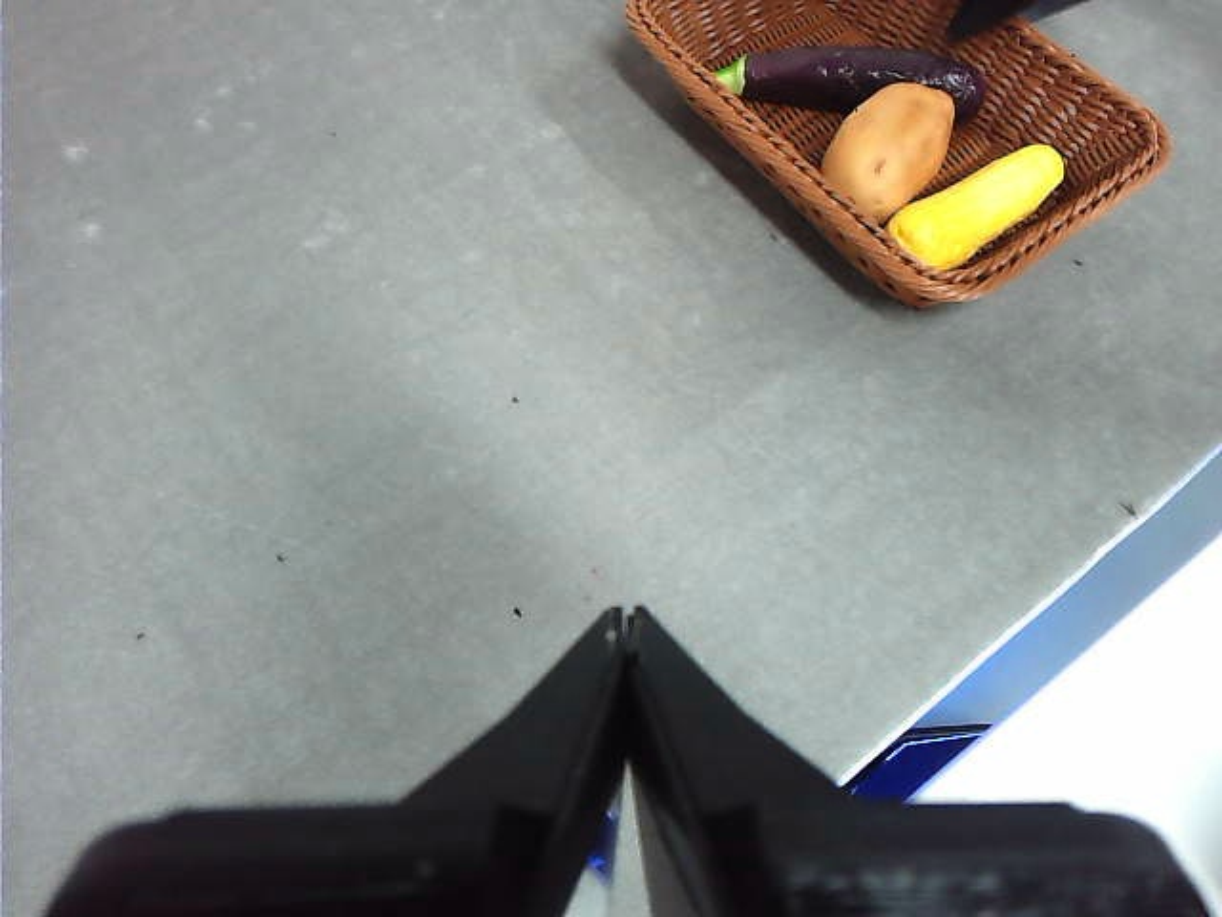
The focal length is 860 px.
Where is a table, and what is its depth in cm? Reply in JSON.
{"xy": [346, 383], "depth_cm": 48.1}
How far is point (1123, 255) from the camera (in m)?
0.516
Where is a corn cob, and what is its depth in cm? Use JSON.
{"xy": [980, 201], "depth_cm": 47.0}
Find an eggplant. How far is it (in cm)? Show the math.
Position in the image: (850, 73)
Edges: (719, 69), (983, 90)
Apparent span = sqrt((983 - 719)^2 + (90 - 69)^2) = 265 px
True span ≈ 16.1 cm
Distance from the camera = focal length * true span / apparent span = 860 * 16.1 / 265 = 52.2 cm
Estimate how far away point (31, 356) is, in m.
0.490
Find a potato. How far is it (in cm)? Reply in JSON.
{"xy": [886, 149], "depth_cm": 48.0}
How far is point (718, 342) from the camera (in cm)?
49.1
